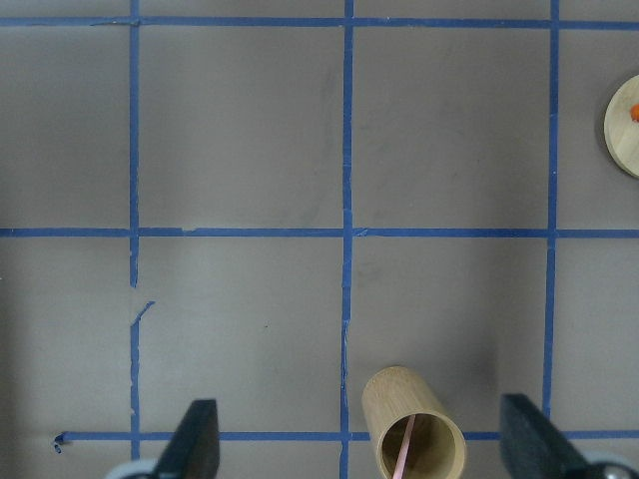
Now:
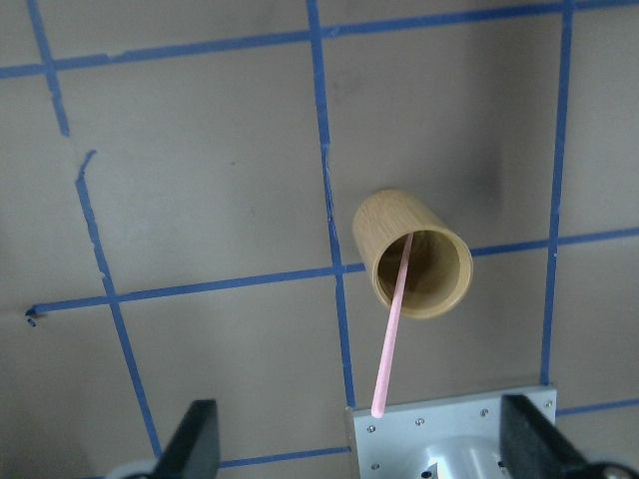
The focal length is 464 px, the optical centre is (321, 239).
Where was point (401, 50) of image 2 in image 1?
[416, 254]
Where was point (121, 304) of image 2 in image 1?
[141, 443]
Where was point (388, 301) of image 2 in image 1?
[389, 476]
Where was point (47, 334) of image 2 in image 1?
[66, 462]
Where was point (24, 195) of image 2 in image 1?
[85, 331]
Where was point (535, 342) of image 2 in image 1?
out of view
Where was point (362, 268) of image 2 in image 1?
[367, 438]
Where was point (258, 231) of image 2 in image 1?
[277, 389]
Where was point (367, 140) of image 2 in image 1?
[382, 321]
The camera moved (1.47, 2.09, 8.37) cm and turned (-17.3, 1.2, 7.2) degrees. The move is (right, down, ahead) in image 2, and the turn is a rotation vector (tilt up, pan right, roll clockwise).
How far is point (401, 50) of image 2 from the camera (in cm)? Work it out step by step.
In image 1: (416, 254)
Lens distortion: small
Corrected for the turn = (416, 254) rotated by (17.3, -1.2, -7.2) degrees = (402, 99)
Disparity in y = 99 − 50 = 49 px
Pixels from centre = 99 − 239 = -140 px
Depth = (focal length × move down − pixels from centre × move ahead) / disparity = (464 × 2.09 − (-140) × 8.37) / 49 = (969.76 − (-1171.8)) / 49 = 2141.56 / 49 = 43.7 cm
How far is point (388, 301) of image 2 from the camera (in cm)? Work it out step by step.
In image 1: (389, 476)
Lens distortion: small
Corrected for the turn = (389, 476) rotated by (17.3, -1.2, -7.2) degrees = (391, 310)
Disparity in y = 310 − 301 = 9 px, too small to triangulate
Estimated depth ≈ 38.1 cm
